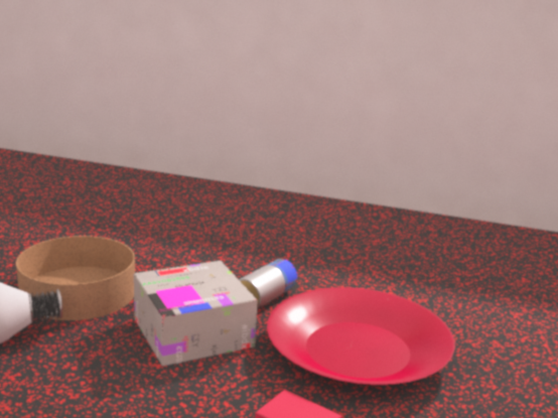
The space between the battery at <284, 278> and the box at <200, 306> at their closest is 12 mm.
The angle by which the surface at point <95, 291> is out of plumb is 0°.
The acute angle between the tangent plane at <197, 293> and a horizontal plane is 0°.
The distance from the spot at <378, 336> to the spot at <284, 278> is 111 mm.
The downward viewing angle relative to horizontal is 21°.
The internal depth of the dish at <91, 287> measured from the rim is 34 mm.
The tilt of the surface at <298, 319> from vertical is 59°.
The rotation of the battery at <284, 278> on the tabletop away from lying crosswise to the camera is 54°.
